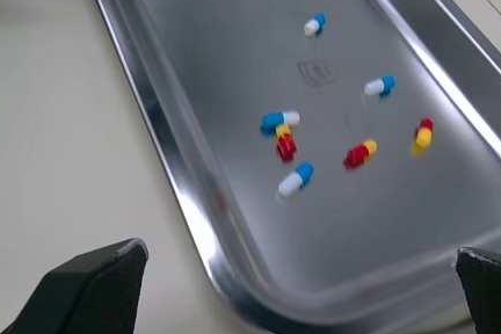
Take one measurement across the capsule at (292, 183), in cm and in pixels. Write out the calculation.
Real span ≈ 2.2 cm
Edge pixels: (280, 196), (311, 165)
Span in the image = √((311 - 280)² + (196 - 165)²) = 44 px
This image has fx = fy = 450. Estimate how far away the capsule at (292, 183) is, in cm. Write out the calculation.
Depth = focal length · real span / span in the image = 450 · 2.2 / 44 = 22.5 cm
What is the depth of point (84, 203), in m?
0.207
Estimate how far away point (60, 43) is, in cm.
25.2
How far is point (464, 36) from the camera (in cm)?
28.1
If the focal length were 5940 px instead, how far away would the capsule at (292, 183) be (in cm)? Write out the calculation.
Depth = focal length · real span / span in the image = 5940 · 2.2 / 44 = 297.0 cm
